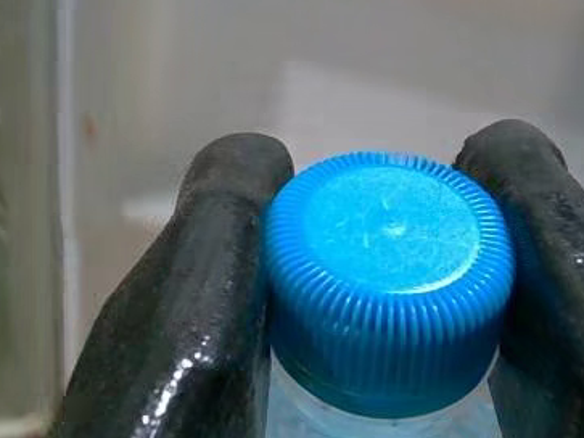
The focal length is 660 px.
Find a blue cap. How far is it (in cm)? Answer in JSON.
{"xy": [390, 252], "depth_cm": 7.2}
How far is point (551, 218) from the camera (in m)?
0.07
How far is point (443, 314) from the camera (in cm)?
6.7
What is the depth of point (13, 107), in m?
0.51
